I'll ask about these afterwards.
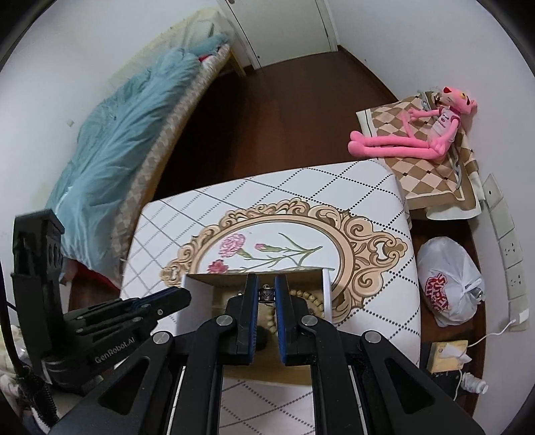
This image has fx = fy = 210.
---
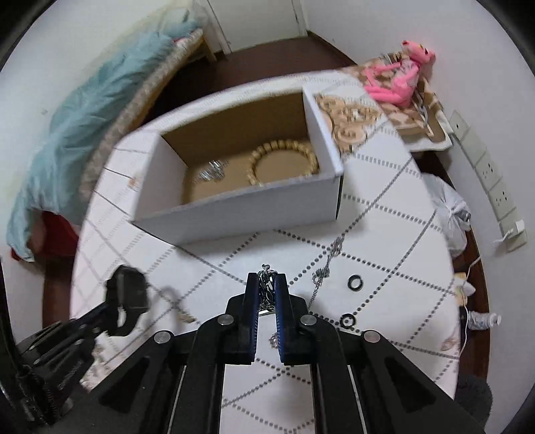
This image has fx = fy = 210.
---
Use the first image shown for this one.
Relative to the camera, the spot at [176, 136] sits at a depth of 790 mm.
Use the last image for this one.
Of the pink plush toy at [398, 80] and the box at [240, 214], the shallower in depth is the box.
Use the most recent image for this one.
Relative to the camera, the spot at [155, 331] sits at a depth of 183 mm.
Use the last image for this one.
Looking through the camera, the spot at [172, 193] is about 223 mm away.
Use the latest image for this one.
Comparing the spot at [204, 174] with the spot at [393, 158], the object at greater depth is the spot at [204, 174].
